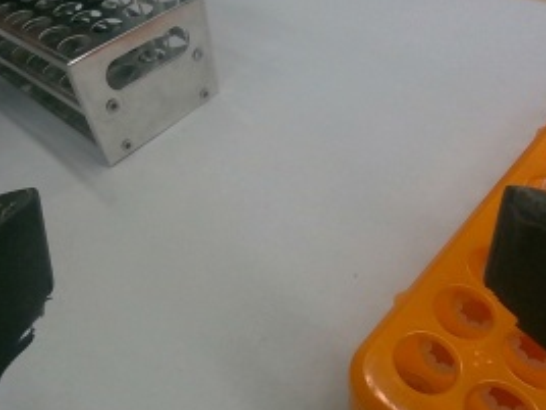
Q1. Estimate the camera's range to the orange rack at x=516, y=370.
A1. 0.134 metres

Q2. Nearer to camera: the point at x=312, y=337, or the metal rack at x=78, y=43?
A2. the point at x=312, y=337

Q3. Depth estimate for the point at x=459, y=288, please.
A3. 0.152 metres

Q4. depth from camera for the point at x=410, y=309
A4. 0.148 metres

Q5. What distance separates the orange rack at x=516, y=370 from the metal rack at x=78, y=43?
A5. 0.253 metres

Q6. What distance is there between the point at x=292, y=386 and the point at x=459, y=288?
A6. 0.077 metres

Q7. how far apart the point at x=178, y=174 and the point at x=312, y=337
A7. 0.132 metres

